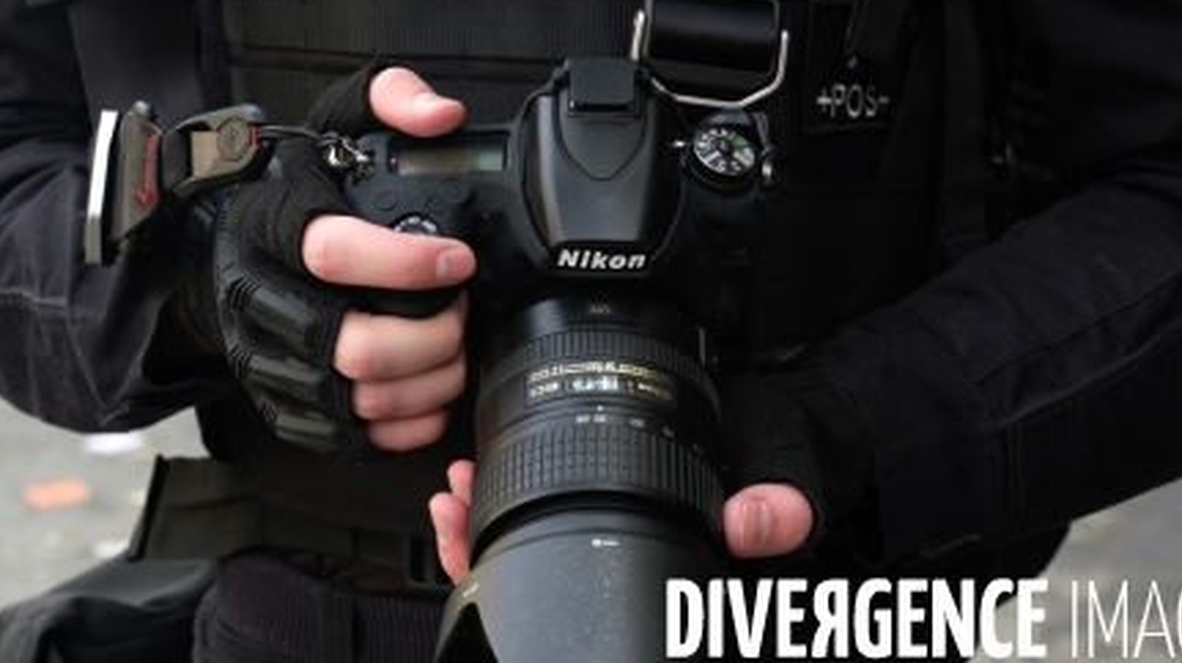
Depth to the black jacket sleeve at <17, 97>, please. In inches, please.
42.1
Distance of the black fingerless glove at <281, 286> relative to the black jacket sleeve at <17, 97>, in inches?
9.9
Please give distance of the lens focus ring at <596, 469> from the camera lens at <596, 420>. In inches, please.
0.7
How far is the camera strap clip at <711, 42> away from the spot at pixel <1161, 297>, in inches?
7.8
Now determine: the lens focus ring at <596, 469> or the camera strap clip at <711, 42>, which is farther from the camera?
camera strap clip
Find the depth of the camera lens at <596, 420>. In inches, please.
31.2
